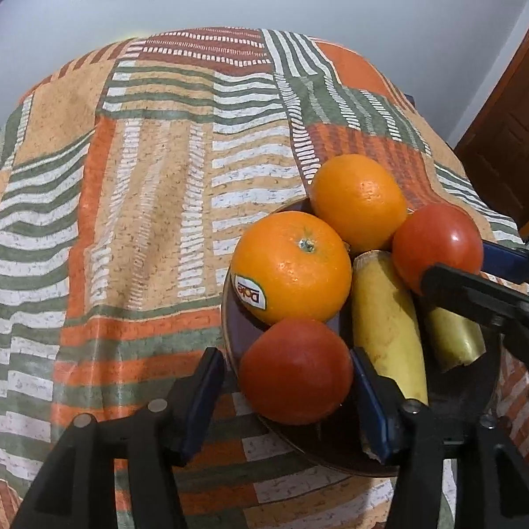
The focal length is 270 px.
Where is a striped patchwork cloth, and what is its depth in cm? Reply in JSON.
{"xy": [83, 261], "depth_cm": 13.8}
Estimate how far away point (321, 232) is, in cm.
13.2
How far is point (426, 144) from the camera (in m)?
0.317
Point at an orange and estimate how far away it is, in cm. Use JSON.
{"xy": [291, 267], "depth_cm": 12.0}
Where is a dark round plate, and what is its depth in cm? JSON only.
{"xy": [460, 393], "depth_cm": 14.0}
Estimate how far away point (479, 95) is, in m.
1.210
